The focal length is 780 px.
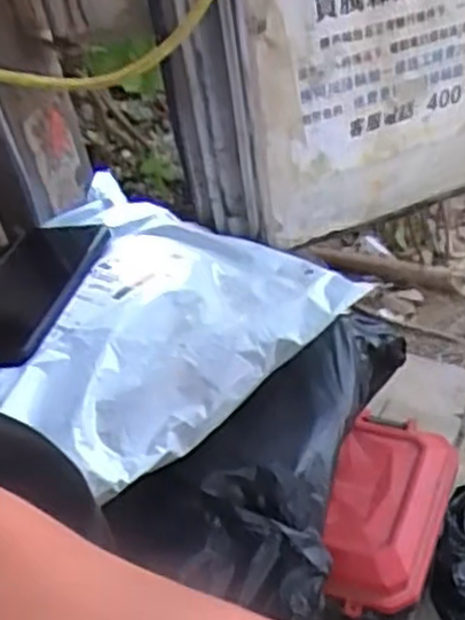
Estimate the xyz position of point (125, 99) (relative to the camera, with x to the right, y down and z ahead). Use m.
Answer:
(-0.176, -0.355, 1.434)

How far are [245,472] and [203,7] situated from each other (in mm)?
325

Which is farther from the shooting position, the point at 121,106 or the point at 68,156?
the point at 121,106

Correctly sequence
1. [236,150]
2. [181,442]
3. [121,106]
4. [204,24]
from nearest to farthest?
[181,442], [204,24], [236,150], [121,106]

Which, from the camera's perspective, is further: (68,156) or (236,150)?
(68,156)

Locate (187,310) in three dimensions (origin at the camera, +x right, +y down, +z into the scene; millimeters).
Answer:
(-30, 2, 563)

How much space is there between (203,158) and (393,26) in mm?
187

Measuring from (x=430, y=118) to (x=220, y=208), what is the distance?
198mm

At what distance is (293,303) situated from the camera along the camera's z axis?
56.5cm

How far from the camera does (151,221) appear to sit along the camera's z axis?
2.259 ft

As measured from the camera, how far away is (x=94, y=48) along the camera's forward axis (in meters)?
0.648

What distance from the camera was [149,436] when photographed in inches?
20.41

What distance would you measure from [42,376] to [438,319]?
0.749 metres

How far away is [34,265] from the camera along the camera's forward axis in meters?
0.752

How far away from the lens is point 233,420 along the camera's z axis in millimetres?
569

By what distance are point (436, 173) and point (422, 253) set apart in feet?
1.692

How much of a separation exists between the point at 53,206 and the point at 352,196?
0.870 ft

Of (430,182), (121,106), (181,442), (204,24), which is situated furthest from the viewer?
(121,106)

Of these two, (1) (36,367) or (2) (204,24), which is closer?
(1) (36,367)

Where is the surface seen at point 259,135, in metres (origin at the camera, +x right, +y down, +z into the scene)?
(0.023, -0.131, 0.620)

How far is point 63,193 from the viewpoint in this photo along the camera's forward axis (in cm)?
74.9

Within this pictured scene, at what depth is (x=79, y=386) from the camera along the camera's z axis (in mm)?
517

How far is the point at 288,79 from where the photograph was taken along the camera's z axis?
0.607 metres
